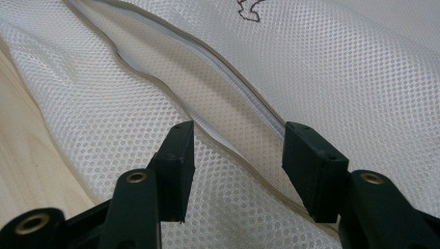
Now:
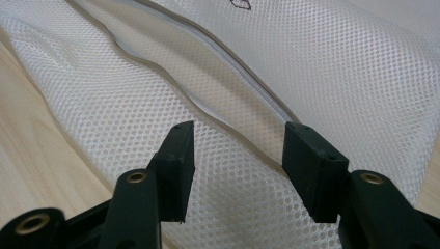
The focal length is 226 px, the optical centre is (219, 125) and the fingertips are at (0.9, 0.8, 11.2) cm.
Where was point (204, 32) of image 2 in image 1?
[207, 48]
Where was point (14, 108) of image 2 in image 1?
[9, 123]
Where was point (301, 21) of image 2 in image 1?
[312, 34]
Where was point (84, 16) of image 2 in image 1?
[87, 24]
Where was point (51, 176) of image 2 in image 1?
[44, 200]
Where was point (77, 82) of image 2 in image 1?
[75, 97]
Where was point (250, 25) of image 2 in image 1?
[258, 38]
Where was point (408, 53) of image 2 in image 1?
[414, 66]
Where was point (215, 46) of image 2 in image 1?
[218, 63]
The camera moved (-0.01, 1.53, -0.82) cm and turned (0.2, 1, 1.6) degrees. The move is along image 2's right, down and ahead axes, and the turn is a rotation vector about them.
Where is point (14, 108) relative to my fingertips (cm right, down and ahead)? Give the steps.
Match in image 1: (9, 123)
Lens distortion: small
With the camera's turn undone = (9, 123) rotated by (-0.2, -1, -1.6) degrees = (2, 130)
Parallax in y = 130 - 108 = 22 px
Pixels from centre = 130 - 125 = 5 px
Depth = (focal length · move down - pixels from centre · move ahead) / parallax = (226 · 1.53 - 5 · (-0.82)) / 22 = (345.78 - (-4.1)) / 22 = 349.88 / 22 = 15.9 cm
Right of the camera ≈ -14.6 cm
Down from the camera ≈ -1.2 cm
Offset = (right, down, depth) - fingertips = (-14.6, -1.2, 15.9) - (0.9, 0.8, 11.2) = (-15.5, -2.0, 4.7) cm
If I closed now, would that point be between the fingertips? no
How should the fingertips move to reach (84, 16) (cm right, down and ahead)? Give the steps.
Match in image 1: (87, 24)
Lens distortion: small
With the camera's turn undone = (87, 24) rotated by (-0.2, -1, -1.6) degrees = (79, 28)
Parallax in y = 28 - 16 = 12 px
Pixels from centre = 28 - 125 = -97 px
Depth = (focal length · move down - pixels from centre · move ahead) / parallax = (226 · 1.53 - (-97) · (-0.82)) / 12 = (345.78 - 79.54) / 12 = 266.24 / 12 = 22.2 cm
Right of the camera ≈ -13.4 cm
Down from the camera ≈ -10.8 cm
Offset = (right, down, depth) - fingertips = (-13.4, -10.8, 22.2) - (0.9, 0.8, 11.2) = (-14.3, -11.6, 11.0) cm
If I closed now, would that point be between the fingertips? no
